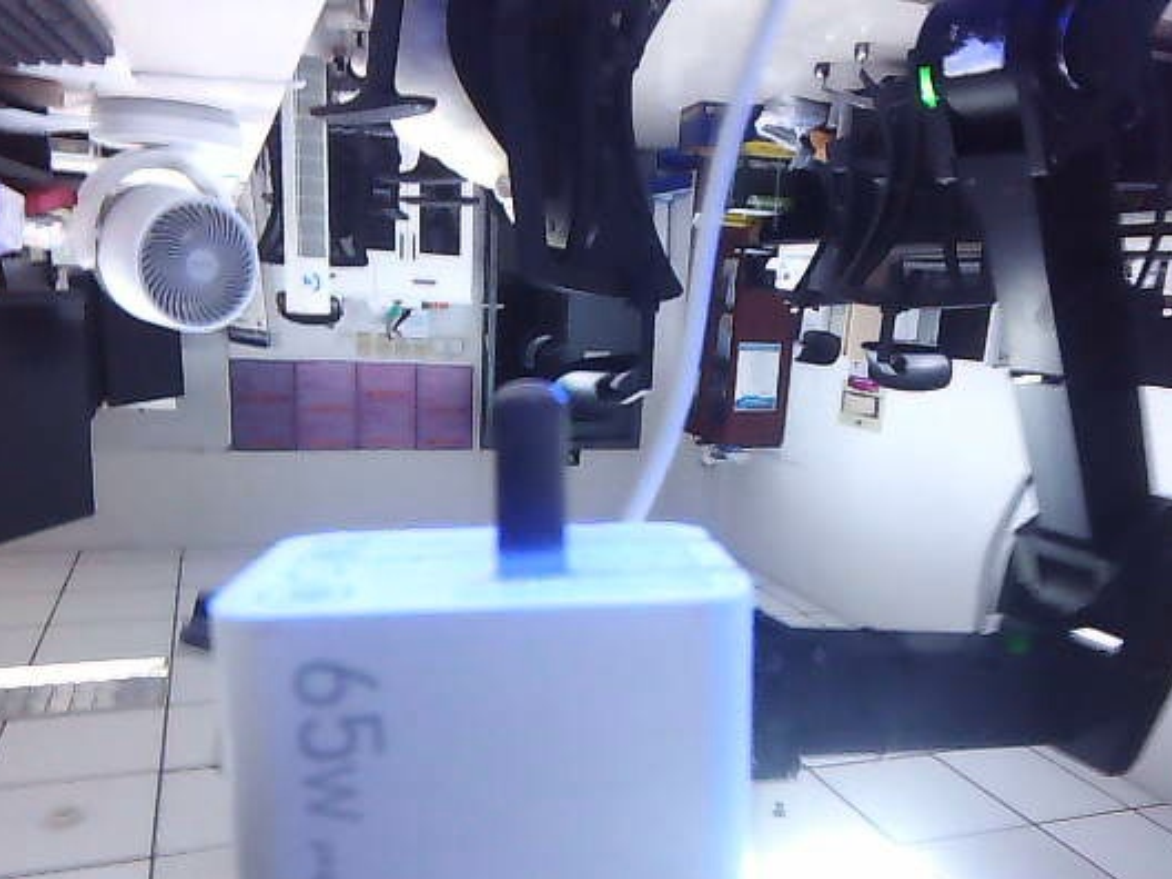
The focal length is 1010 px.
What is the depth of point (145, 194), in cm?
146.1
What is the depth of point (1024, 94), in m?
0.389
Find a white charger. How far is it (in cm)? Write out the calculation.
Location: (487, 778)
Edges: (227, 725), (751, 725)
Size in pixels = 751 - 227 = 524 px
Real size: about 4.1 cm
Distance from the camera = focal length * real size / size in pixels = 1010 * 4.1 / 524 = 7.9 cm
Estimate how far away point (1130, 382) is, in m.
0.457
